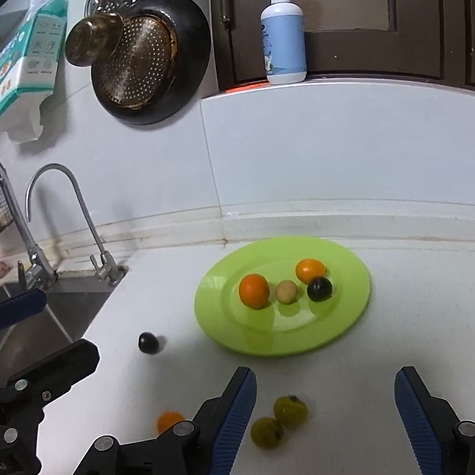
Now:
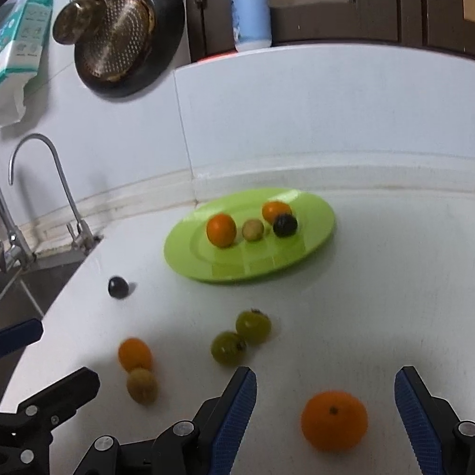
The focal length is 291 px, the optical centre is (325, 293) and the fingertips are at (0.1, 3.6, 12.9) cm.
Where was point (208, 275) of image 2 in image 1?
[241, 345]
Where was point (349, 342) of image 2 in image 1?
[379, 428]
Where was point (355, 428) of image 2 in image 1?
out of view
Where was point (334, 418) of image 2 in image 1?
out of view
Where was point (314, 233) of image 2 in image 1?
[349, 302]
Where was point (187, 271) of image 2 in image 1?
[219, 337]
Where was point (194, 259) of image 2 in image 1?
[226, 321]
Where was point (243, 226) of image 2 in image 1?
[277, 288]
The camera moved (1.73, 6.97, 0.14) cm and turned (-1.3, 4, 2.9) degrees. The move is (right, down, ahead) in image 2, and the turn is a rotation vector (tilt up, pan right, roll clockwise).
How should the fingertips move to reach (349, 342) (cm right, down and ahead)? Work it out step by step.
Match in image 1: (379, 428)
Lens distortion: too large to triangulate
Estimated depth ≈ 23.4 cm
Right of the camera = (x − centre x) × depth / focal length = (349 − 325) × 23.4 / 291 = 1.9 cm
Down from the camera = (y − centre y) × depth / focal length = (342 − 293) × 23.4 / 291 = 3.9 cm
From the fingertips = (right, down, depth) − fingertips = (1.9, 3.9, 23.4) − (0.1, 3.6, 12.9) = (1.8, 0.3, 10.5) cm
Between the fingers? no
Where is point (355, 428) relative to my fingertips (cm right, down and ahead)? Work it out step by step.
Match in image 1: out of view, so can't triangulate
Estimated depth ≈ 15.2 cm
Right of the camera ≈ 1.7 cm
Down from the camera ≈ 7.7 cm
From the fingertips = (right, down, depth) − fingertips = (1.7, 7.7, 15.2) − (0.1, 3.6, 12.9) = (1.6, 4.1, 2.3) cm
Between the fingers? no
